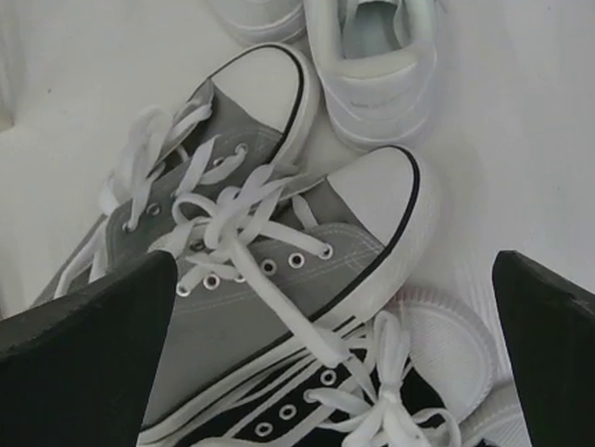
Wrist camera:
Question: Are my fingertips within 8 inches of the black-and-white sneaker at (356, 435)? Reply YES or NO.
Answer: YES.

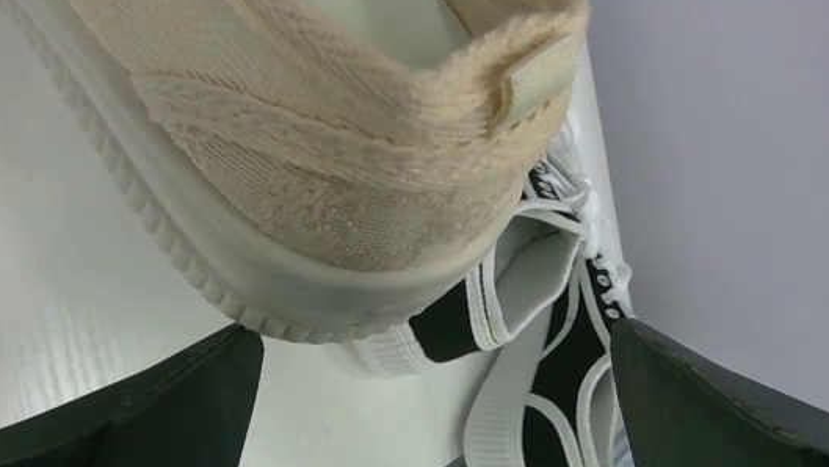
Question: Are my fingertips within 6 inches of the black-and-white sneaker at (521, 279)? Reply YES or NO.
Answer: NO.

